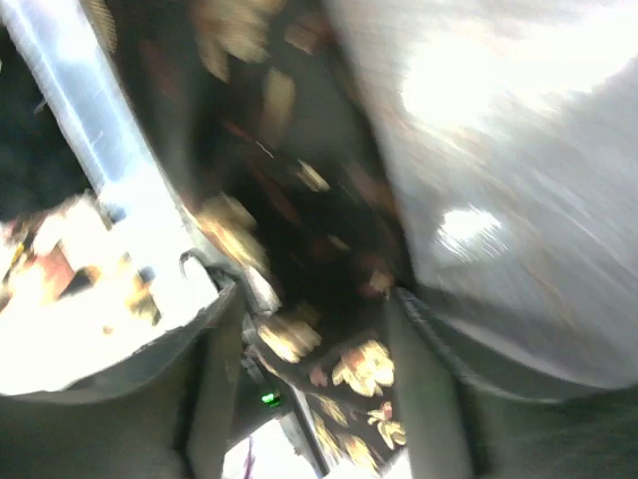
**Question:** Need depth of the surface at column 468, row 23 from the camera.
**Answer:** 8.5 centimeters

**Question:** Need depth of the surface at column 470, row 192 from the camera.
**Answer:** 10.4 centimeters

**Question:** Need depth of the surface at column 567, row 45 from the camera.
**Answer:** 7.2 centimeters

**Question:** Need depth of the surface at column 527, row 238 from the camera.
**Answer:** 9.7 centimeters

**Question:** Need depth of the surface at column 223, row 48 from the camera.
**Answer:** 12.8 centimeters

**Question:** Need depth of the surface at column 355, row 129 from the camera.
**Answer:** 12.3 centimeters

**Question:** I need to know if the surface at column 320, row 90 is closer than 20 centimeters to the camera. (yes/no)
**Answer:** Yes

